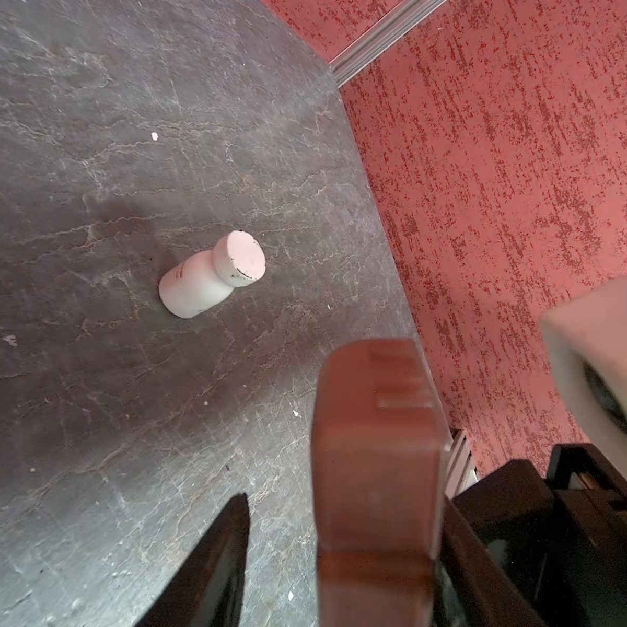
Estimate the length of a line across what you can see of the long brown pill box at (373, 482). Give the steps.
Actual size ≈ 2.2 cm
Opposite edges: (312, 482), (445, 482)
Apparent size = 445 − 312 = 133 px
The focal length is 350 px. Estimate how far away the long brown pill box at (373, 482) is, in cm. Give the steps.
Depth = focal length × actual size ÷ apparent size = 350 × 2.2 ÷ 133 = 5.8 cm
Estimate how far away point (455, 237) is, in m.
0.669
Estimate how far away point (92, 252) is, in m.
0.217
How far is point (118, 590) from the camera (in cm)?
17.8
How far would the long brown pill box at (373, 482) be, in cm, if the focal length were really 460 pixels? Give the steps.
Depth = focal length × actual size ÷ apparent size = 460 × 2.2 ÷ 133 = 7.6 cm
